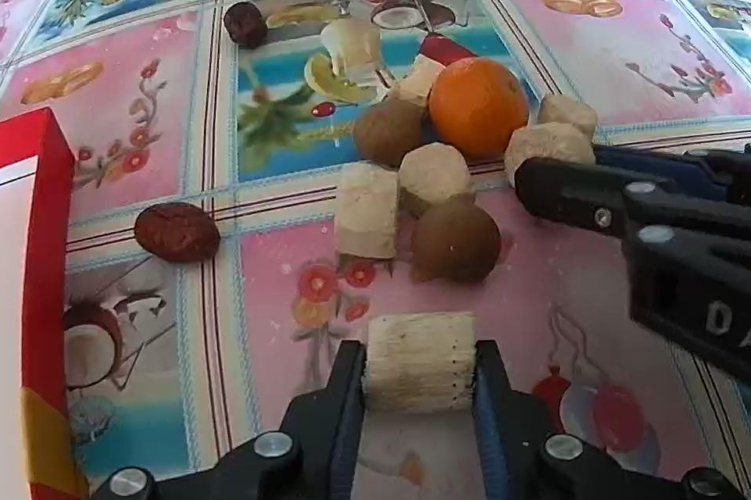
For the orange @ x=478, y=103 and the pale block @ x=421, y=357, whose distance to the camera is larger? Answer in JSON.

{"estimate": "orange"}

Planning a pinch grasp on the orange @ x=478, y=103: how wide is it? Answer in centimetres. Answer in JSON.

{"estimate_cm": 3.1}

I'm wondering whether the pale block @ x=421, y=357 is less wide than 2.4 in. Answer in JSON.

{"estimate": true}

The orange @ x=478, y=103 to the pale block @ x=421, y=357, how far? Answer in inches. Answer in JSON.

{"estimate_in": 3.4}

